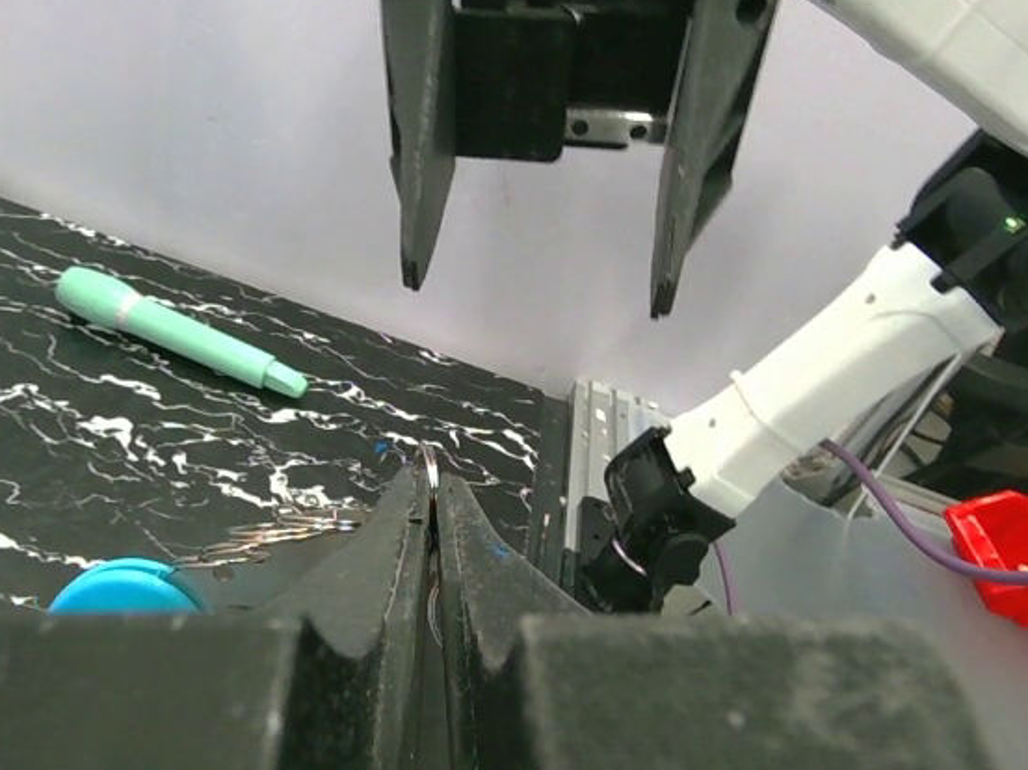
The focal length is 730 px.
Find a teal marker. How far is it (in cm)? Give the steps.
Position in the image: (97, 298)
Edge pixels: (59, 279), (298, 396)
Apparent size = sqrt((298 - 59)^2 + (396 - 279)^2) = 266 px
Real size: about 23.4 cm
Depth = focal length * real size / apparent size = 730 * 23.4 / 266 = 64.2 cm
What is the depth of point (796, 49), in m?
0.591
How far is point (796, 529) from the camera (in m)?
0.743
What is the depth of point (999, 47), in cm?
30.8
